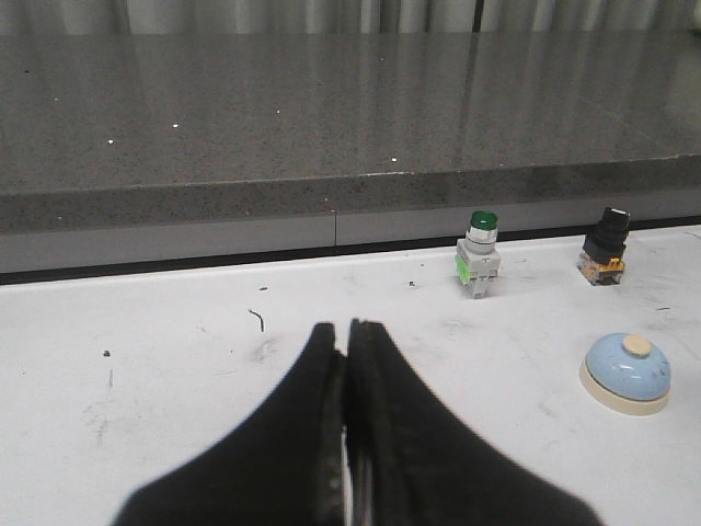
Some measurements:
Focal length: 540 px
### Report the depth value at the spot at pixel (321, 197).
It's about 0.529 metres away.

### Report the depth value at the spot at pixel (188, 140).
It's about 0.584 metres away.

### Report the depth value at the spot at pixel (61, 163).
It's about 0.525 metres away.

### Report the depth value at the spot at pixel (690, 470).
It's about 0.363 metres away.

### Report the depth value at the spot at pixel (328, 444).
It's about 0.075 metres away.

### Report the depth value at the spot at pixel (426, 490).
It's about 0.061 metres away.

